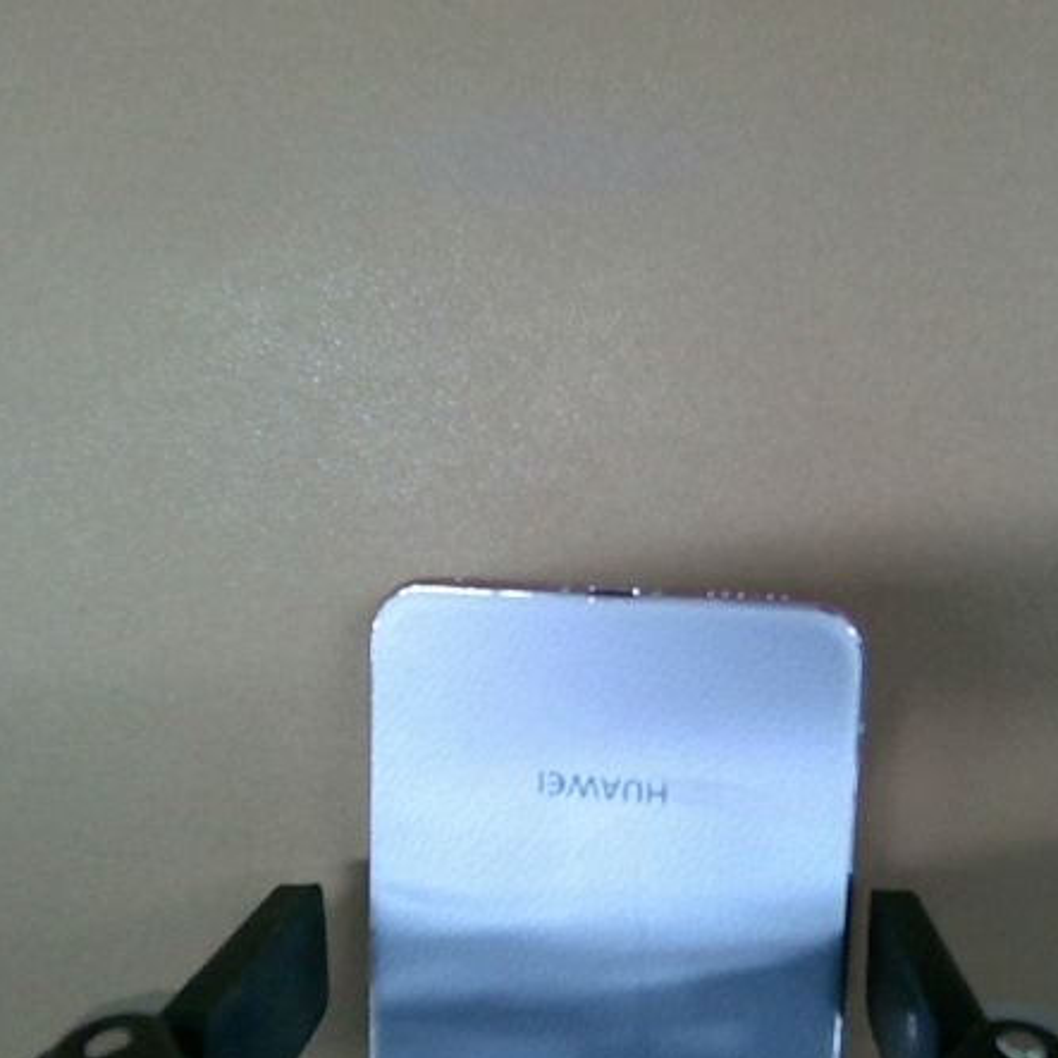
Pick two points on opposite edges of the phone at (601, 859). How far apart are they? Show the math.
Real span ≈ 7.4 cm
Opposite edges: (370, 845), (849, 876)
Span in pixels = √((849 - 370)² + (876 - 845)²) = 480 px
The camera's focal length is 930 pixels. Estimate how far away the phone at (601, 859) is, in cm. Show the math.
Distance = focal length × real span / span in pixels = 930 × 7.4 / 480 = 14.3 cm
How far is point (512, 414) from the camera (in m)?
0.154
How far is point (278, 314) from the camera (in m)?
0.155
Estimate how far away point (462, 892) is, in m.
0.144
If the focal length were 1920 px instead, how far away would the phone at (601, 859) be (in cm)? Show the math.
Distance = focal length × real span / span in pixels = 1920 × 7.4 / 480 = 29.6 cm
